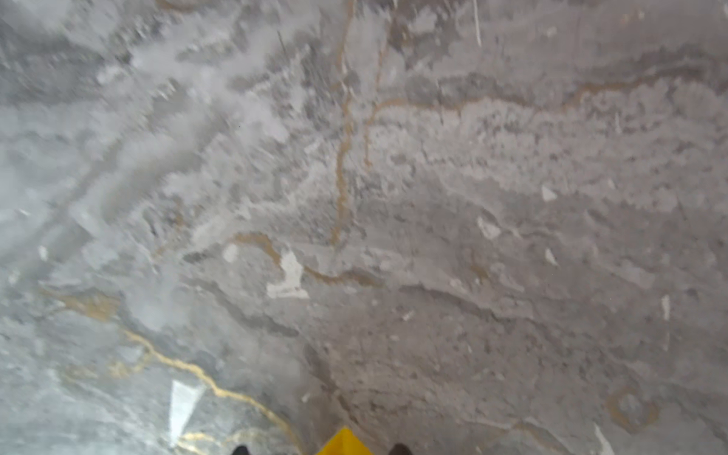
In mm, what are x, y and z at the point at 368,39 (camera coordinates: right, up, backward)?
(0, 52, -123)

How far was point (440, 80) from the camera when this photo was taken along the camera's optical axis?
0.406 feet

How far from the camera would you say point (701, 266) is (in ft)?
0.419

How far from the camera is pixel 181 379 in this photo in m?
0.117

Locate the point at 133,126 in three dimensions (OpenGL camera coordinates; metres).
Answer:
(-0.071, 0.029, -0.117)

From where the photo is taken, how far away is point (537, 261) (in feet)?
0.409

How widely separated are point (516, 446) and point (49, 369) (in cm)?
14.2

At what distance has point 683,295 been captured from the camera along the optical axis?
0.127 meters

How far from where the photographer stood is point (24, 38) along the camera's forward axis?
0.116m

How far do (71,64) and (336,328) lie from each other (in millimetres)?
111

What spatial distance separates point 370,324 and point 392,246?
23mm

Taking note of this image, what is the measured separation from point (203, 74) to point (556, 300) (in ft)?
0.399

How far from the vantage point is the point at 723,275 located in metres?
0.128

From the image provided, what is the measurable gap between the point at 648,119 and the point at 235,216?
0.404 feet

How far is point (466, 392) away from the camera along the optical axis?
0.403ft

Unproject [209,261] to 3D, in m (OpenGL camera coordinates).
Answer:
(-0.047, -0.010, -0.118)

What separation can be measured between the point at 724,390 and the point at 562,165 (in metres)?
0.075

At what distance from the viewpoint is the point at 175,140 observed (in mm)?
118
